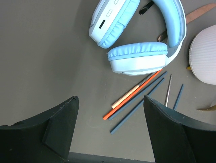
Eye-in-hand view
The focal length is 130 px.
What is the distance between the teal chopstick at pixel (136, 106) and the orange chopstick at pixel (108, 115), measured point to point? I need it in mm. A rough figure will do. Tell me briefly.

I get 72 mm.

Guess how far the spot at pixel (153, 50) is from the lens. I need it in mm. A rough figure will do. Tell me briefly.

The spot at pixel (153, 50) sits about 215 mm away.

Of the spot at pixel (206, 86) and the orange chopstick at pixel (108, 115), which is a longer way from the camera? Tell me briefly.

The spot at pixel (206, 86) sits farther back.

How much distance separates the camera from the spot at pixel (120, 84)? I need it in mm. A rough figure will do. Tell me briefly.

Close to 303 mm.

So how far is the spot at pixel (72, 156) from the spot at pixel (143, 83)? I need it in mm. A rough figure will do. Tell me briefly.

Roughly 228 mm.

